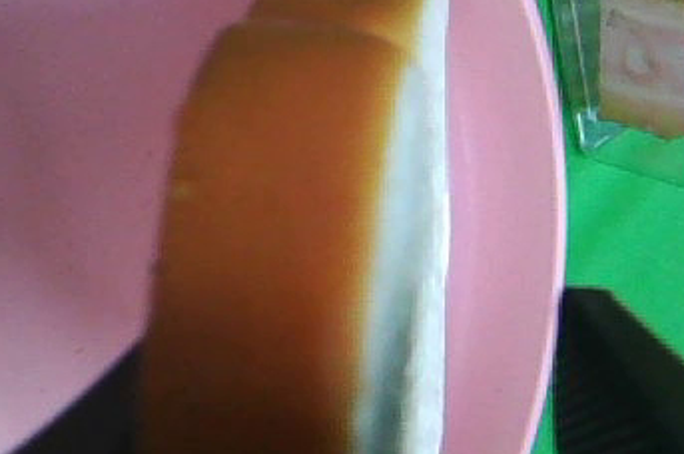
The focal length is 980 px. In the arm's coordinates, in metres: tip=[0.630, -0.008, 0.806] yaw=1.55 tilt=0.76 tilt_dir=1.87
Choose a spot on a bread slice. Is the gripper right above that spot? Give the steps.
Bread slice: pixel (292, 385)
Going straight down, the gripper lands at: (104, 234)
Offset right in the image: about -0.037 m (as if seen from straight overhead; perspective puts the point's pixel right of the landing spot)
Offset up in the image: about 0.018 m (as if seen from straight overhead; perspective puts the point's pixel below the landing spot)
Image right, in the arm's axes = (cos(yaw), sin(yaw)) = (cos(1.55), sin(1.55)) = (0.021, 1.000)
Image up, in the arm's axes = (-sin(yaw), cos(yaw)) = (-1.000, 0.021)
Move = offset right * image right + offset up * image up = -0.037 * (0.021, 1.000) + 0.018 * (-1.000, 0.021) = (-0.019, -0.037) m
New position = tip + move = (0.630, -0.008) + (-0.019, -0.037) = (0.611, -0.045) m
Distance to move = sqrt((-0.019)^2 + (-0.037)^2) = 0.042 m
Lined up (within 0.02 m)? 0.042 >= 0.02, so no
